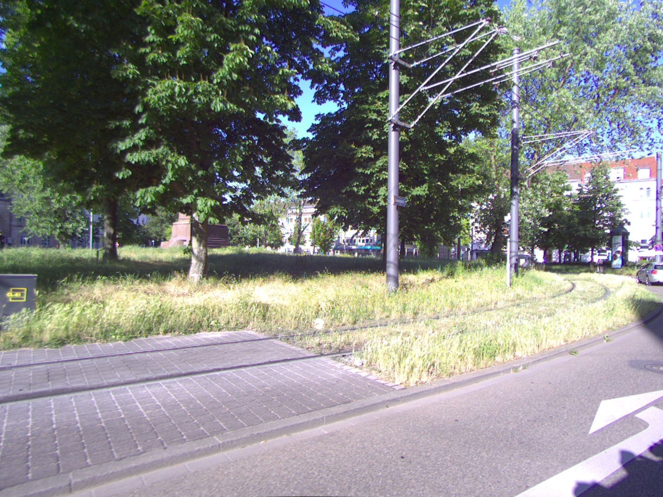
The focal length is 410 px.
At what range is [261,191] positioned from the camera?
11.5 m

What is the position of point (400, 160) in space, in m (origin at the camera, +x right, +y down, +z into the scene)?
(2.30, -2.85, 13.90)

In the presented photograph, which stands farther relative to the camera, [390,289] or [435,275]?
[435,275]

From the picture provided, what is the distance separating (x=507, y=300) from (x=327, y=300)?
6687 millimetres

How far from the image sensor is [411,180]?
18.3 m

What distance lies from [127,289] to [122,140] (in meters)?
3.79

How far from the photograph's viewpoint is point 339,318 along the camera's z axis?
8.90 m

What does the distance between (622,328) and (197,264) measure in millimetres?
10575

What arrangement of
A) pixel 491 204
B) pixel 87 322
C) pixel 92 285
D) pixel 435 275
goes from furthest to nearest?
pixel 491 204, pixel 435 275, pixel 92 285, pixel 87 322

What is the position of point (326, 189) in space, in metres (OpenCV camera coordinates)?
(-0.21, -2.29, 16.42)

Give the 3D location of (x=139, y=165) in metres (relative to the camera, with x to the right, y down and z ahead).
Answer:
(-6.52, -2.70, 13.52)

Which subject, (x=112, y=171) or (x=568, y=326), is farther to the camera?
(x=112, y=171)

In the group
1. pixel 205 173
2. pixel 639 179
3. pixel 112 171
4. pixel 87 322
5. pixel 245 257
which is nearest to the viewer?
pixel 87 322

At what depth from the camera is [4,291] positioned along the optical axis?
20.8 feet

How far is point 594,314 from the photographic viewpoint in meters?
9.04

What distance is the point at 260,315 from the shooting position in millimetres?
8476

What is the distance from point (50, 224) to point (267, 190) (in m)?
47.6

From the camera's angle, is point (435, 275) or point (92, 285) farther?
point (435, 275)

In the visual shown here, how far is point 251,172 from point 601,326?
29.6 feet

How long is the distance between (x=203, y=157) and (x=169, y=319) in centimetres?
581

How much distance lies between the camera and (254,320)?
26.2 feet

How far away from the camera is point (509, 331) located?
21.0 feet

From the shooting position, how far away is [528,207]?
1174 inches
